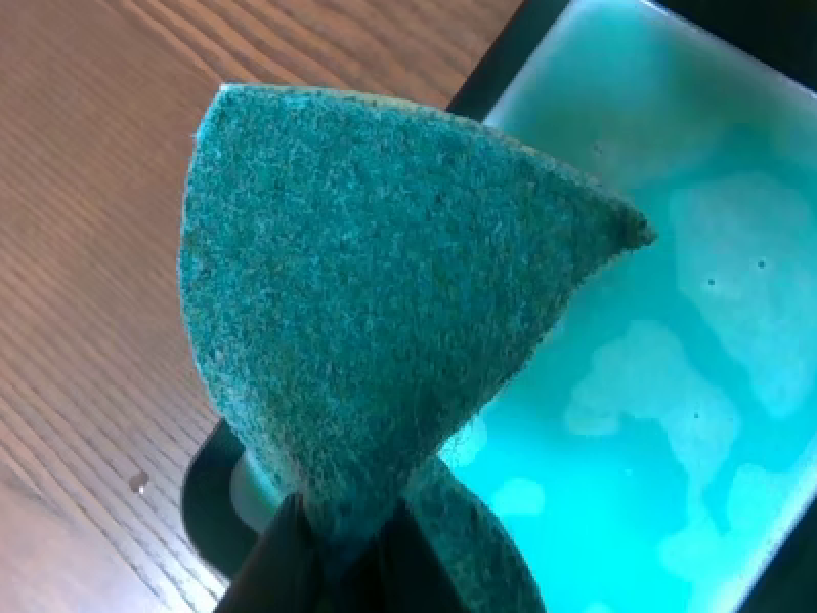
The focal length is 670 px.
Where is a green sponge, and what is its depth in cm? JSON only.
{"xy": [396, 240], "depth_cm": 8.5}
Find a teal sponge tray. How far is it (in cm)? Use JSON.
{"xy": [701, 462], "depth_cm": 23.8}
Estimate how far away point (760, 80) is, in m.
0.248
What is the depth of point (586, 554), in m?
0.239
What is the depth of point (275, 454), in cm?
8.6
